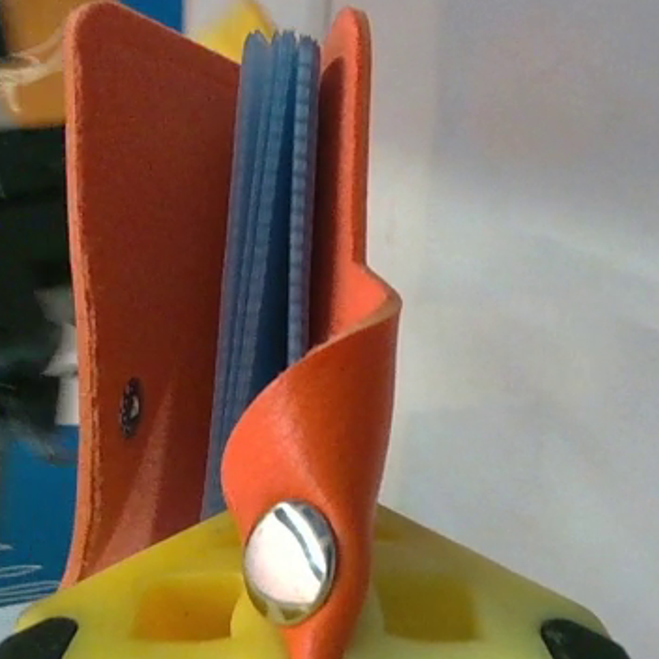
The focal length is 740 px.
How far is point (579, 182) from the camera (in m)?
0.280
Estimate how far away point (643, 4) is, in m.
0.244
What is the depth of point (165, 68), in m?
0.115
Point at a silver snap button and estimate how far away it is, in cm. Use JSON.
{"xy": [291, 558], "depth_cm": 6.1}
